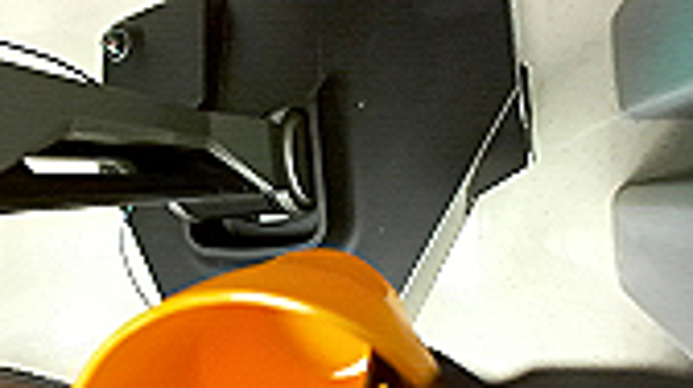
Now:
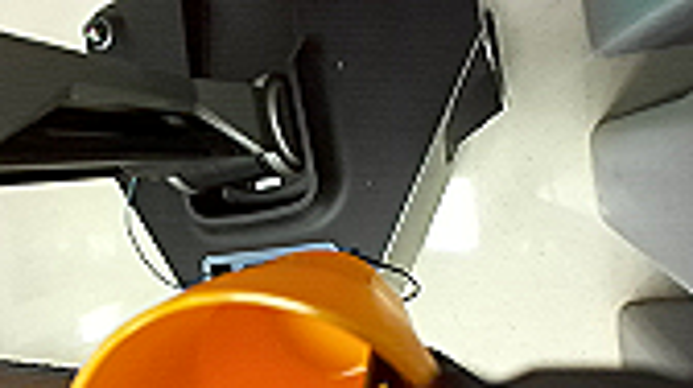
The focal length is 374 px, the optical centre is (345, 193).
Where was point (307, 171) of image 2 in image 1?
[318, 211]
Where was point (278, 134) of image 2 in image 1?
[290, 171]
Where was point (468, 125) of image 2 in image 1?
[490, 179]
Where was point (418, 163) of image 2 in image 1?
[437, 218]
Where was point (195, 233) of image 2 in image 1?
[192, 262]
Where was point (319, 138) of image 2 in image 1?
[334, 179]
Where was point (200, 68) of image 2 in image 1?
[216, 92]
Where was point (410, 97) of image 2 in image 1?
[435, 147]
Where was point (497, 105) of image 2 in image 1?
[523, 162]
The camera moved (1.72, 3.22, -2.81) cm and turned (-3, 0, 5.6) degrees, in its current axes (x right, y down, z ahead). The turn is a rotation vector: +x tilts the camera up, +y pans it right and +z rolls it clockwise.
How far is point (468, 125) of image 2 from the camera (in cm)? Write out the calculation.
In image 1: (490, 179)
Lens distortion: small
With the camera's turn undone = (490, 179) rotated by (3, 0, -5.6) degrees = (488, 145)
Parallax in x = 488 - 468 = 20 px
Pixels from centre = 488 - 345 = 143 px
Depth = (focal length · move right - pixels from centre · move ahead) / parallax = (374 · 1.72 - 143 · (-2.81)) / 20 = (643.28 - (-401.83)) / 20 = 1045.11 / 20 = 52.3 cm
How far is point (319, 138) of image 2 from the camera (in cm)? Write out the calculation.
In image 1: (334, 179)
Lens distortion: small
With the camera's turn undone = (334, 179) rotated by (3, 0, -5.6) degrees = (332, 161)
Parallax in y = 161 - 138 = 23 px
Pixels from centre = 161 - 193 = -32 px
Depth = (focal length · move down - pixels from centre · move ahead) / parallax = (374 · 3.22 - (-32) · (-2.81)) / 23 = (1204.28 - 89.92) / 23 = 1114.36 / 23 = 48.5 cm
